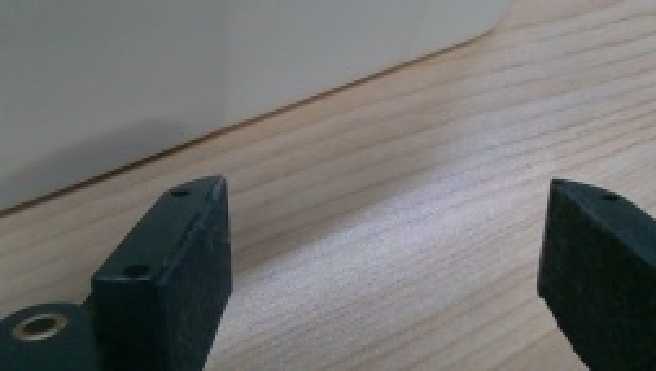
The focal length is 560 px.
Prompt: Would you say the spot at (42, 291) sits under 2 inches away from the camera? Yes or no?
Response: No

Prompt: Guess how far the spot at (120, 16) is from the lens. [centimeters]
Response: I'd say 9.6 centimeters.

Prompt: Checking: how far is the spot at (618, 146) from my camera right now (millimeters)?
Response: It's roughly 170 millimeters from the lens.

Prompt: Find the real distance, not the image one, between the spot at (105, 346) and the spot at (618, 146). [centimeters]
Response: My estimate is 15.7 centimeters.

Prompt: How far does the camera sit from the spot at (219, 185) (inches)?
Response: That's 3.9 inches.

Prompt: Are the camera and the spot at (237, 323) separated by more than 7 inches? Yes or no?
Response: No

